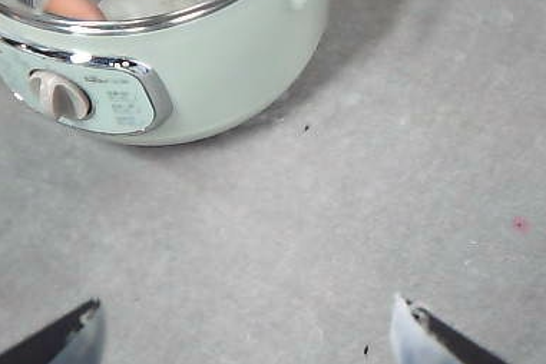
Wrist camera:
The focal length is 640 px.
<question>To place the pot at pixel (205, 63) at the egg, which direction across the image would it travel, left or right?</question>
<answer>left</answer>
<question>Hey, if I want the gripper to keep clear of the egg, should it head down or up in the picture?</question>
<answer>down</answer>
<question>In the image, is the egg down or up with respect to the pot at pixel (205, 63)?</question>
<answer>up</answer>
